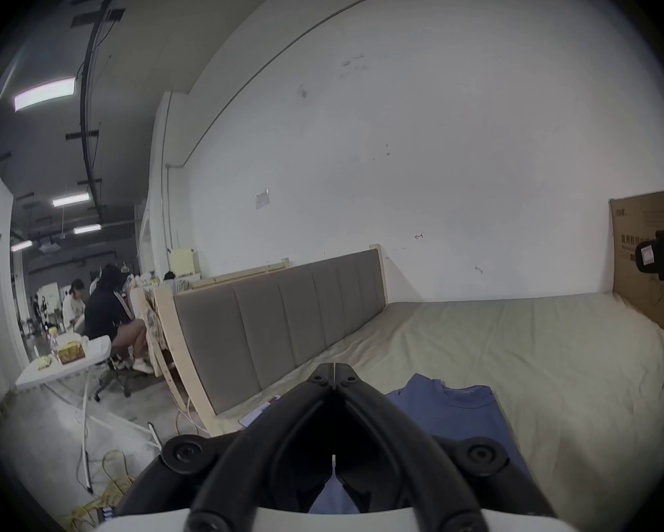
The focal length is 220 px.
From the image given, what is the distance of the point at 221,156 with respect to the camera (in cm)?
240.1

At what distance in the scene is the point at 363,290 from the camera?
1.10 meters

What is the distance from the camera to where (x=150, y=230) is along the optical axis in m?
3.16

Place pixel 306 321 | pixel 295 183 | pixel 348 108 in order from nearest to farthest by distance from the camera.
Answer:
pixel 306 321 → pixel 348 108 → pixel 295 183

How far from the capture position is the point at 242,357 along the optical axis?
541 mm

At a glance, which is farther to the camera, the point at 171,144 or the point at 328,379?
the point at 171,144

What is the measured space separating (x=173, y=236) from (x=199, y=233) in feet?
3.04

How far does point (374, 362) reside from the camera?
659 mm

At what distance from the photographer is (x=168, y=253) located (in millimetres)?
3295

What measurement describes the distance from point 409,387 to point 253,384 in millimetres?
445

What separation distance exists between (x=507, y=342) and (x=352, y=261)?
0.76 m

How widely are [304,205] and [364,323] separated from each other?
105.6 cm

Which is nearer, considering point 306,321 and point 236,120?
point 306,321

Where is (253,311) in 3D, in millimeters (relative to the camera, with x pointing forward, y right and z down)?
(594, -231, 132)

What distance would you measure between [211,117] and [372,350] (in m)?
3.71

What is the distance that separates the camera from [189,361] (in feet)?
1.38

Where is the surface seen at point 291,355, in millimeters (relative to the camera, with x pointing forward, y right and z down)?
(685, -140, 306)

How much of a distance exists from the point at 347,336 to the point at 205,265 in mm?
2978

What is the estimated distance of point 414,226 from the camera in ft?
3.94

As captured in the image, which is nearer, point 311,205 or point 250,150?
point 311,205

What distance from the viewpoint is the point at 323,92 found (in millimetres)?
1384

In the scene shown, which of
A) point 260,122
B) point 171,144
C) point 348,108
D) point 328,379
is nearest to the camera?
point 328,379

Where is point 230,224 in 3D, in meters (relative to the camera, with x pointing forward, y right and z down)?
(2.402, -1.226, -0.503)
